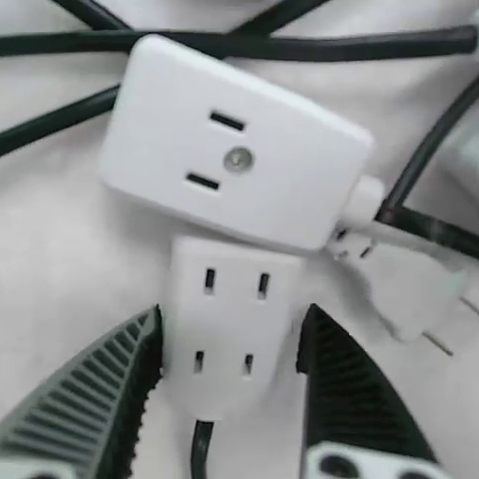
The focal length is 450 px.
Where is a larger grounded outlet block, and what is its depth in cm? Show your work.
Position in the image: (236, 161)
Edge pixels: (116, 104), (375, 211)
Size in pixels = √((375 − 116)² + (211 − 104)²) = 280 px
True size ≈ 5.7 cm
Distance = focal length × true size ÷ size in pixels = 450 × 5.7 ÷ 280 = 9.2 cm
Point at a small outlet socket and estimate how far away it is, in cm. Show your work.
Position in the image: (227, 289)
Edge pixels: (163, 322), (284, 344)
Size in pixels = √((284 − 163)² + (344 − 322)²) = 123 px
True size ≈ 2.9 cm
Distance = focal length × true size ÷ size in pixels = 450 × 2.9 ÷ 123 = 10.6 cm
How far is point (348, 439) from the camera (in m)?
0.088
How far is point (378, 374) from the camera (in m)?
0.102
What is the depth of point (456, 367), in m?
0.132
